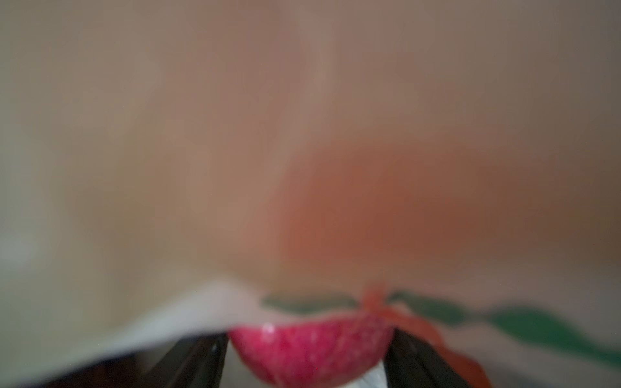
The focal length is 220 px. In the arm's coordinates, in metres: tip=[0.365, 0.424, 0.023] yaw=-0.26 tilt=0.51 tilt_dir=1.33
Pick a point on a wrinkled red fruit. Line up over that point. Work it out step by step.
Wrinkled red fruit: pixel (315, 354)
Where the gripper would land: (305, 314)
Error right in the image ≈ 0.003 m
Error up in the image ≈ 0.004 m
Image right, in the arm's axes = (cos(yaw), sin(yaw)) = (cos(-0.26), sin(-0.26)) = (0.966, -0.257)
Image up, in the arm's axes = (-sin(yaw), cos(yaw)) = (0.257, 0.966)
Move = error right × image right + error up × image up = 0.003 × (0.966, -0.257) + 0.004 × (0.257, 0.966) = (0.004, 0.003) m
Target = tip + move = (0.365, 0.424) + (0.004, 0.003) = (0.369, 0.427) m
Length of the move = √(0.004² + 0.003²) = 0.005 m
Lined up before the move (within 0.02 m)? 0.005 < 0.02, so yes
